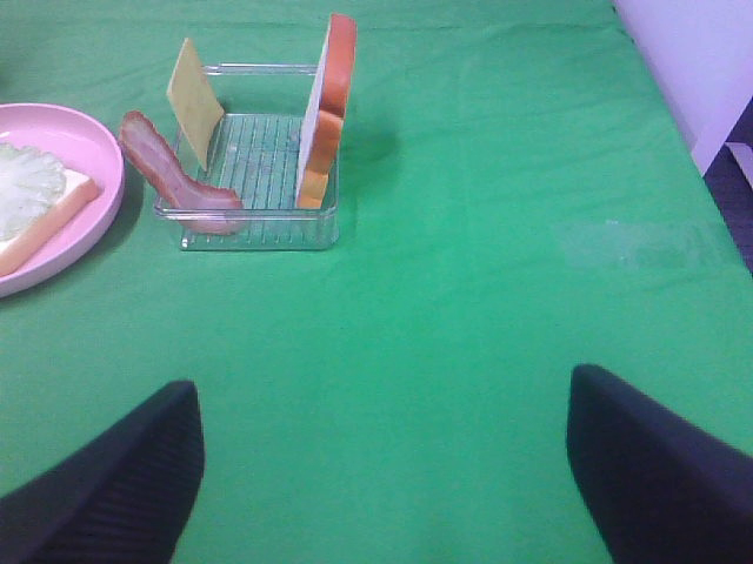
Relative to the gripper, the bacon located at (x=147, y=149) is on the left.
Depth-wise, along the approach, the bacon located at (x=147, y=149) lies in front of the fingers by thirty-three centimetres.
